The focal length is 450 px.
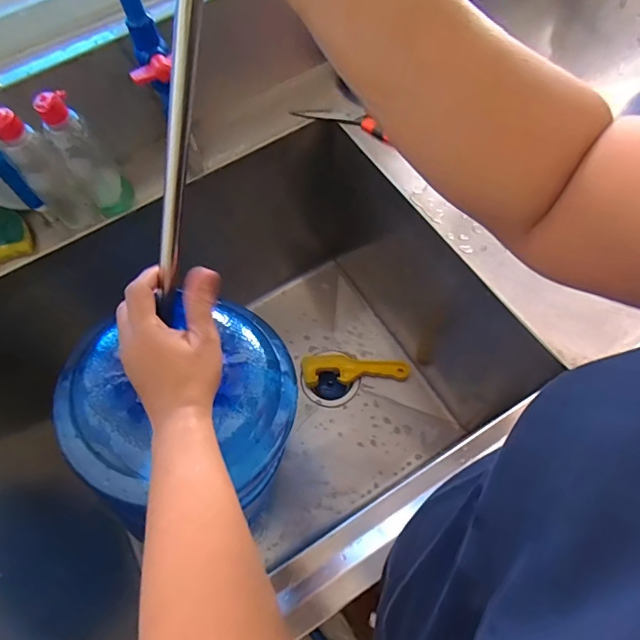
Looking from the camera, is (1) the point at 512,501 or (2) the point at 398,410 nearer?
(1) the point at 512,501

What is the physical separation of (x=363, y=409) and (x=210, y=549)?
0.610 meters

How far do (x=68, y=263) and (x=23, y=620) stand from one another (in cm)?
59.1

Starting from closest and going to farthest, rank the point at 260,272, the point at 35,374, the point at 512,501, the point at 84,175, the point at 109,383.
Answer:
the point at 512,501 < the point at 109,383 < the point at 84,175 < the point at 35,374 < the point at 260,272

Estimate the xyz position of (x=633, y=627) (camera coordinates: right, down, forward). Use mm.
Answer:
(104, 102, 150)

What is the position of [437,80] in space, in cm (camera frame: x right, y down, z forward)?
(6.3, -12.8, 24.2)

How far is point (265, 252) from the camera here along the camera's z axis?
37.16 inches

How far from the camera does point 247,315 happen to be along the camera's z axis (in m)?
0.543

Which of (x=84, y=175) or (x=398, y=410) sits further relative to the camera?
(x=398, y=410)

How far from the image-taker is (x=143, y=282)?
1.178ft

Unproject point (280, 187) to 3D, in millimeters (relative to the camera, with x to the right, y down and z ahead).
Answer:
(-74, -248, 837)

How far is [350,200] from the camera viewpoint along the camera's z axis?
851 mm

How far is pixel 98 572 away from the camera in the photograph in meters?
0.673

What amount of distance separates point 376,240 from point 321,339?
9.21 inches

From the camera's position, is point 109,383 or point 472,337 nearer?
point 109,383

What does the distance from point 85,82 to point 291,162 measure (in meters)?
0.340

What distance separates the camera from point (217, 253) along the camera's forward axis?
926 mm

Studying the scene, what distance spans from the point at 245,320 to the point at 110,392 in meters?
0.170

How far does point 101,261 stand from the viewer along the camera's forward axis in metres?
0.853

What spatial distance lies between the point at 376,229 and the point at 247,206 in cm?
26.1

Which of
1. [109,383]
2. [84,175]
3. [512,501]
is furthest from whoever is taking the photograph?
[84,175]

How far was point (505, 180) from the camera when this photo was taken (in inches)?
10.57

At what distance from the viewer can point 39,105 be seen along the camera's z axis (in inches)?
17.59
